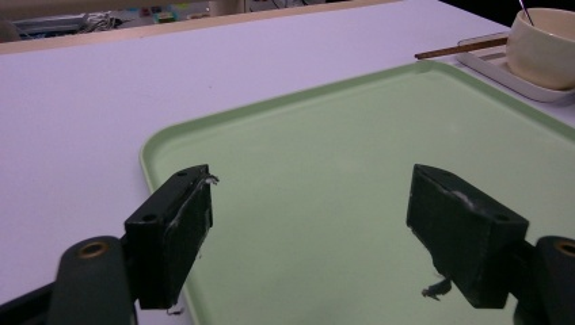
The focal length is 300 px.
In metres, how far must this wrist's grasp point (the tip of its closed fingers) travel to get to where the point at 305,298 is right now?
0.090

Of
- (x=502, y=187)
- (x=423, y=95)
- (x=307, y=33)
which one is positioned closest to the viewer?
(x=502, y=187)

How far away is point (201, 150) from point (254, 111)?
6.7 cm

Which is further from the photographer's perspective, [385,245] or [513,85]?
[513,85]

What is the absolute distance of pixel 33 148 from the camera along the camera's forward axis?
9.53 inches

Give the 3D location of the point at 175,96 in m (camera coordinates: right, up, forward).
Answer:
(-0.117, 0.069, 0.308)

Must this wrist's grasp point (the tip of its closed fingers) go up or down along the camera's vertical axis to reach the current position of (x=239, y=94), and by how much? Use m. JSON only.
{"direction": "up", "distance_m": 0.082}

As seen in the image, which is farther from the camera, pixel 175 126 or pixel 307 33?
pixel 307 33

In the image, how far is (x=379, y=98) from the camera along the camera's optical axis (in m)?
0.325

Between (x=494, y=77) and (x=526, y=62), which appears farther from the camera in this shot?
(x=494, y=77)

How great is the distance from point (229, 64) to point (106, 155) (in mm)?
185

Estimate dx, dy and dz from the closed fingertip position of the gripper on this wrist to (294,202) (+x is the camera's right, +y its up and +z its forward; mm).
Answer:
(-4, -22, 104)

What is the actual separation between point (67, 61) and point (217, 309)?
353 mm

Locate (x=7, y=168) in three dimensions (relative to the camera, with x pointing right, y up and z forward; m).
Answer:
(-0.215, -0.004, 0.225)

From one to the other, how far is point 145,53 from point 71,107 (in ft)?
0.414

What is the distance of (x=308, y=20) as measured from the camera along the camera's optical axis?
48.8 centimetres

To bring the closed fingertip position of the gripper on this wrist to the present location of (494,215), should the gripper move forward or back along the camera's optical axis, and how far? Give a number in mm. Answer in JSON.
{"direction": "back", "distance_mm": 46}

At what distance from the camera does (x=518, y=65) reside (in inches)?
13.99

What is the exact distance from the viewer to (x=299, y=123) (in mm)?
283

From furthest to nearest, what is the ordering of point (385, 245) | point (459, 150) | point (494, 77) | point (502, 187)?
point (494, 77) → point (459, 150) → point (502, 187) → point (385, 245)

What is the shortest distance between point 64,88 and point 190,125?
161 millimetres

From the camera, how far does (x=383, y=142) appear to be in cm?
27.3

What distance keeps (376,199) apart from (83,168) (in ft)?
0.755

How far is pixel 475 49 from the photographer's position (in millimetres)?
410

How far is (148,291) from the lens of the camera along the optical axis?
0.224ft

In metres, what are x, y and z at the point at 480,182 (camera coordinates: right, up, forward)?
(0.162, -0.016, 0.246)

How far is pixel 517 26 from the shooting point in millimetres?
346
